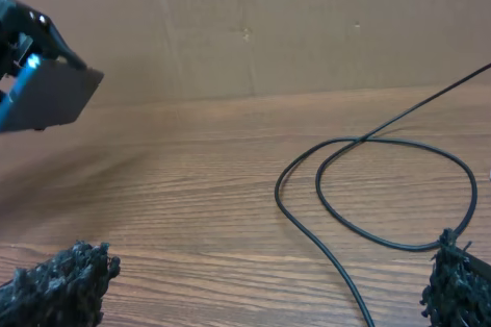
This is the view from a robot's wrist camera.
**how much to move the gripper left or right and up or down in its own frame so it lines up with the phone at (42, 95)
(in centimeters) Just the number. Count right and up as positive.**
(-21.7, -2.2)

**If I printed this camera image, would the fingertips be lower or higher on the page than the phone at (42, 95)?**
lower

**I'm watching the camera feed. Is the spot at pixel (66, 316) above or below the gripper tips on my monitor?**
below

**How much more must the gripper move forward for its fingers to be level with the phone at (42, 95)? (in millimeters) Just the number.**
228

